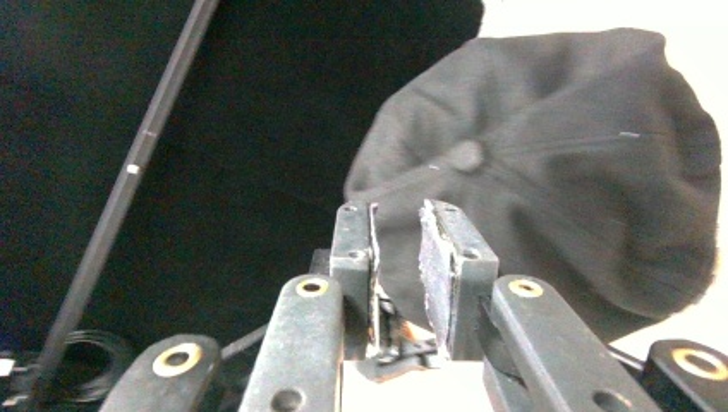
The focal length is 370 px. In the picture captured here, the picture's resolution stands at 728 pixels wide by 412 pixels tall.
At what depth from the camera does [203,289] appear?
1.219m

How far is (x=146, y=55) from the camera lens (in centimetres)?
94.2

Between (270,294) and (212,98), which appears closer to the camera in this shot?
(212,98)

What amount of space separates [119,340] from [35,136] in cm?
64.7

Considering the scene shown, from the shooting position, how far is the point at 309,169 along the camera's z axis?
1228mm

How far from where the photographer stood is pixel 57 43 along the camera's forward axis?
0.873m

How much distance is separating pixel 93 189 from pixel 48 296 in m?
0.337

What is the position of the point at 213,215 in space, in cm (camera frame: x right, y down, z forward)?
(-46.3, 3.0, 115.3)

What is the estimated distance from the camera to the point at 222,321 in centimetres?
128.3

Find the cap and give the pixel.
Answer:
[552,172]

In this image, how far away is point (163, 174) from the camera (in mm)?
1056

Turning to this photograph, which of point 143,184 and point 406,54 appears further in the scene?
point 406,54

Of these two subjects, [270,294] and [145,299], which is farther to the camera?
[270,294]

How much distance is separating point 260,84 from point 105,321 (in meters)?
0.859

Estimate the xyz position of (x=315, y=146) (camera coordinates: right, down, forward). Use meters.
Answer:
(-0.156, -0.190, 1.210)

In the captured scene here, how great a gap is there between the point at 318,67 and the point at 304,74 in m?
0.048

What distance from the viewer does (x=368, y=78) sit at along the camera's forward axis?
1203 mm

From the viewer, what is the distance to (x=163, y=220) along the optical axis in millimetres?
1098
